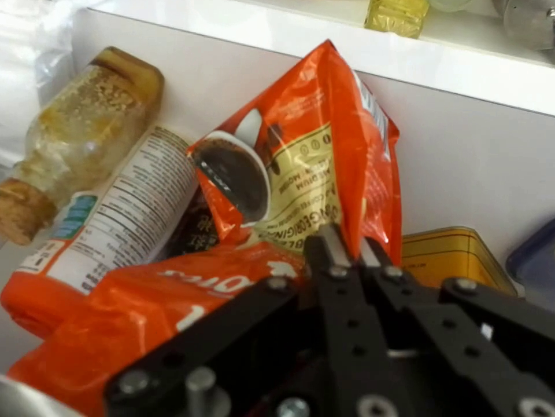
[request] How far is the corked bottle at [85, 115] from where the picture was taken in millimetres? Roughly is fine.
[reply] 207
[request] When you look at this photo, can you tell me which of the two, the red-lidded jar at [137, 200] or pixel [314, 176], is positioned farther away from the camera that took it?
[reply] red-lidded jar at [137, 200]
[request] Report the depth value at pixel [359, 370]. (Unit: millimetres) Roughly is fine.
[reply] 81
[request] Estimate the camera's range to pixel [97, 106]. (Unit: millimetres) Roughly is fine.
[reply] 212
